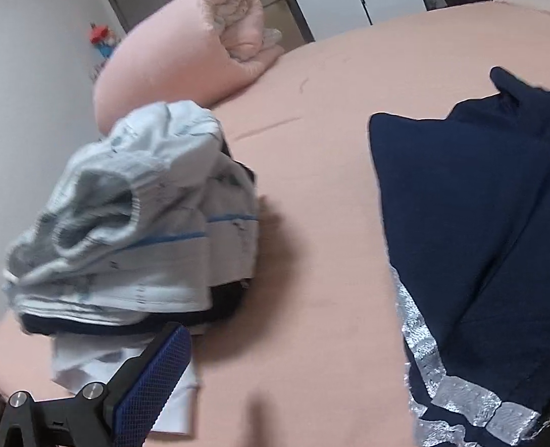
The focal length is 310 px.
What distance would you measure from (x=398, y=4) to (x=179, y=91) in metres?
1.581

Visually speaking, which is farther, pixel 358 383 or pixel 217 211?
pixel 217 211

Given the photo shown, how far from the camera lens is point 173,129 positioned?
182 millimetres

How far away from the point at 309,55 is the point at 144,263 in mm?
1007

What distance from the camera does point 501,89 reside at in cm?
20.8

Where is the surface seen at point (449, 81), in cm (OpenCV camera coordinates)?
(23.0, -19.9, 34.5)

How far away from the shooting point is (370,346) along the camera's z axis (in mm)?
145

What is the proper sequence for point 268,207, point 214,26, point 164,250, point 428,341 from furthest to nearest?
point 214,26 > point 268,207 > point 164,250 > point 428,341

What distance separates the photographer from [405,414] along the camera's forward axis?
110 mm

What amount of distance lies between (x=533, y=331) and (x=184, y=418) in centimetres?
19.5

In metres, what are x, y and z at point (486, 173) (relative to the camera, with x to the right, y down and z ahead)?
(0.130, -0.033, 0.160)

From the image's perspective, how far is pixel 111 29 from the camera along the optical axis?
2216 mm

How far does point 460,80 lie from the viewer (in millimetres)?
334

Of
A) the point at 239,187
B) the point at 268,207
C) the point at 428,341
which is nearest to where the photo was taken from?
the point at 428,341

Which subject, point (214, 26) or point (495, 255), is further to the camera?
point (214, 26)

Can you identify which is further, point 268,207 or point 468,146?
point 268,207

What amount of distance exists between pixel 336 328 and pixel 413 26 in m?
0.986

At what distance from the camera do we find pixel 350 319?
0.163 m

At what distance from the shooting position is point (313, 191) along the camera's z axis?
0.923 ft

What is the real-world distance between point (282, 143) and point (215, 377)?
1.019 ft

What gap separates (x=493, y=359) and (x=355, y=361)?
0.070m

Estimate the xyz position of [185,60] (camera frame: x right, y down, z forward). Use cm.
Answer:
(-26.6, -45.4, 76.5)

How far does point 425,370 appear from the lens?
0.107m
